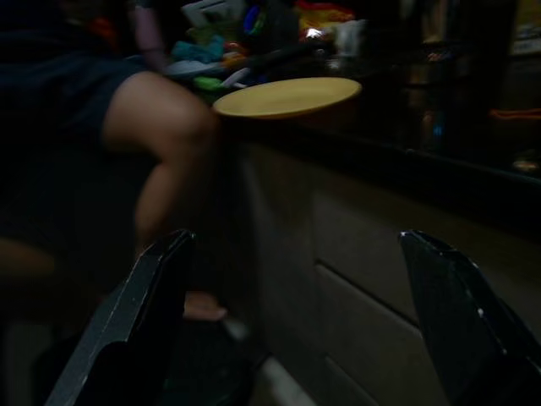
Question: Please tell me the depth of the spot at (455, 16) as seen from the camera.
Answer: 543 mm.

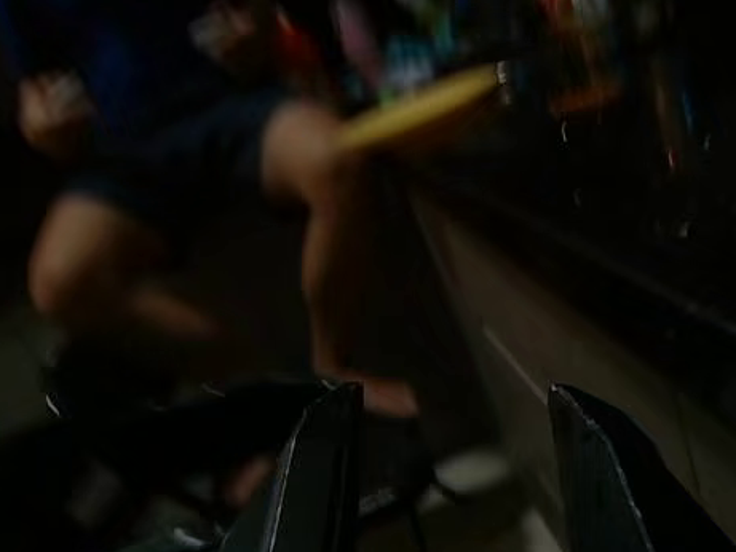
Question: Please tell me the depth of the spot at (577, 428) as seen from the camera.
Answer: 96 mm.

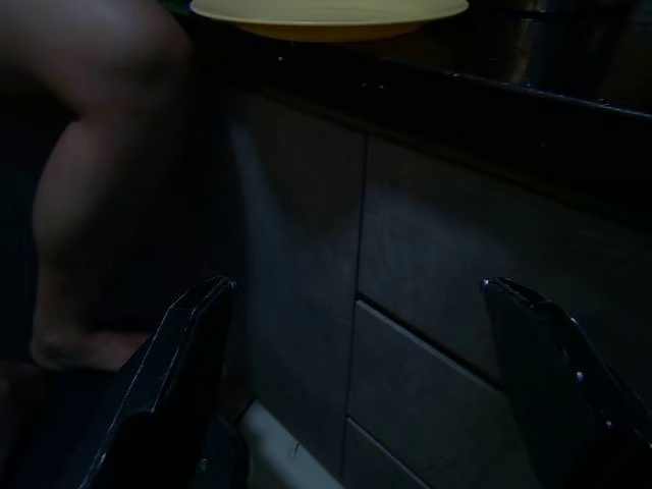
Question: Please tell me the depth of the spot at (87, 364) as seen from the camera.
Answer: 512 mm.

